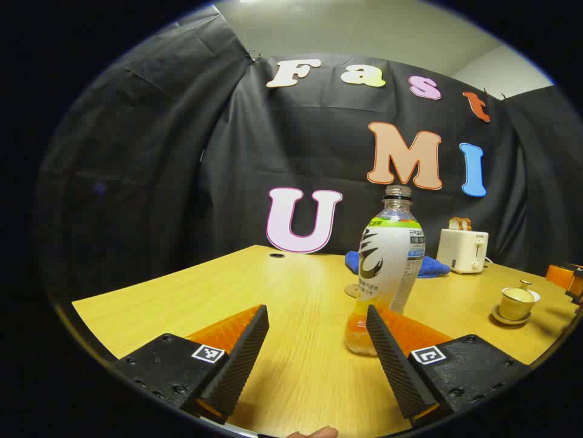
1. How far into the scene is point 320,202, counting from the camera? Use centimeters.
81.3cm
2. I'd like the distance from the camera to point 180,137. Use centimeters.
62.4cm
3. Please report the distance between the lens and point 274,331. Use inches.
8.9in
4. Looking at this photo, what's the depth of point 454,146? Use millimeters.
641mm
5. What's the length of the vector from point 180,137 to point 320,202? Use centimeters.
67.9cm
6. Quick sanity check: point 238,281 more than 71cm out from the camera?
Nope
